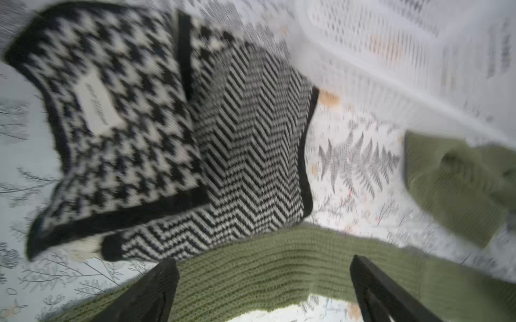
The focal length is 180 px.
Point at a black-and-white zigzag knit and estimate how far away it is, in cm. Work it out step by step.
Pixel: (253, 99)
Edges: (198, 254), (265, 51)
Apparent size = sqrt((265 - 198)^2 + (254 - 51)^2) = 214 px
True size: about 22.8 cm
Distance from the camera = focal length * true size / apparent size = 180 * 22.8 / 214 = 19.2 cm
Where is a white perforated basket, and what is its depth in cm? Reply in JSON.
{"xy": [407, 57], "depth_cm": 35.4}
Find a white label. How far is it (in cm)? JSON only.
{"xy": [94, 98], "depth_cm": 17.5}
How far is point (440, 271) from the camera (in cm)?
30.5
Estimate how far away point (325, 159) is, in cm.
28.0
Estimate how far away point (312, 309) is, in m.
0.245
